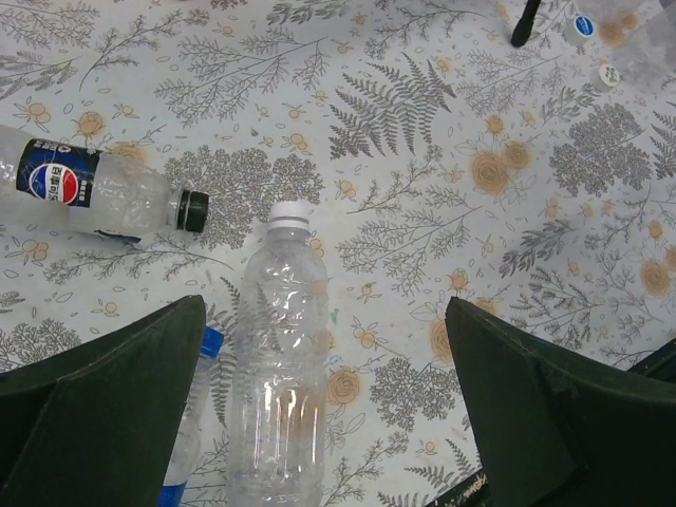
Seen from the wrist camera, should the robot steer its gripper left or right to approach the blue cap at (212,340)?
Left

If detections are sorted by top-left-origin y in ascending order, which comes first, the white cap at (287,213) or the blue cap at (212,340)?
The white cap

